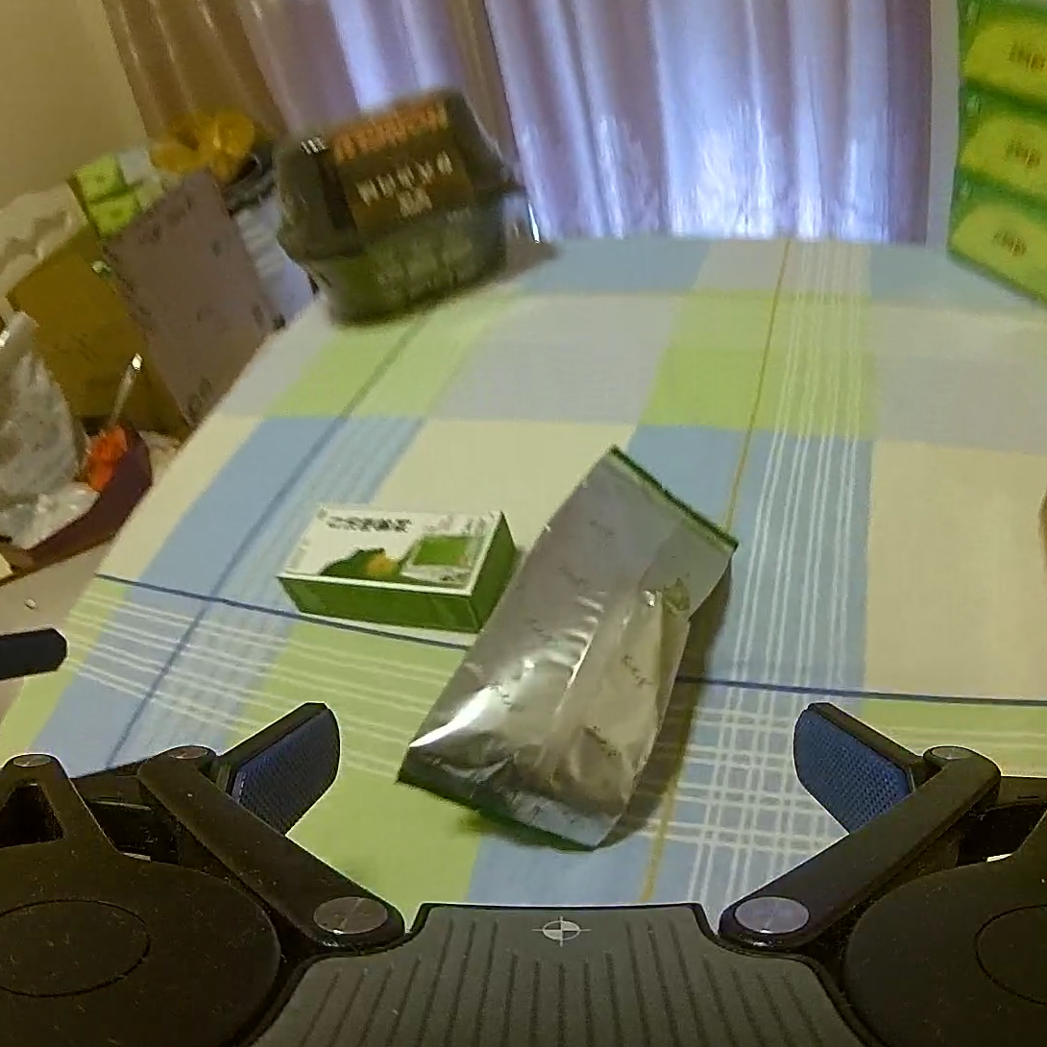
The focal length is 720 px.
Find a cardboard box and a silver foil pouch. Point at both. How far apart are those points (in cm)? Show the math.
Cardboard box: pixel (394, 567), depth ~ 34.8 cm
Silver foil pouch: pixel (543, 727), depth ~ 26.1 cm
Offset in the image plane ~ 9.4 cm
Depth offset = 34.8 - 26.1 = 8.7 cm
Total distance = sqrt(offset in the image plane**2 + depth offset**2) = sqrt(9.4**2 + 8.7**2) = 12.8 cm
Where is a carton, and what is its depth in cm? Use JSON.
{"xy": [1018, 146], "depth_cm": 40.8}
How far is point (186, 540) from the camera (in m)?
0.439
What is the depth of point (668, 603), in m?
0.290
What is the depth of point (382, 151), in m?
0.490
